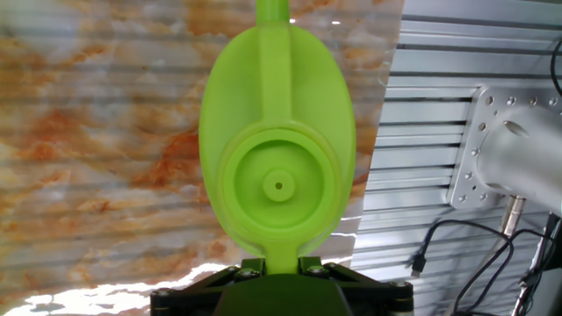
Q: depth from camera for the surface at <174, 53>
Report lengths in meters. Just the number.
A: 0.502
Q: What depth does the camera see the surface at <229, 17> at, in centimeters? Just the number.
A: 50.2
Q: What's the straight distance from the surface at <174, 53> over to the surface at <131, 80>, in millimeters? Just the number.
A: 64
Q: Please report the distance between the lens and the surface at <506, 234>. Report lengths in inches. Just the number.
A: 29.2
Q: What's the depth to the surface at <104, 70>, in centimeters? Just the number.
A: 48.9
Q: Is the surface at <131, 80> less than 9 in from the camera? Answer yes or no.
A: No
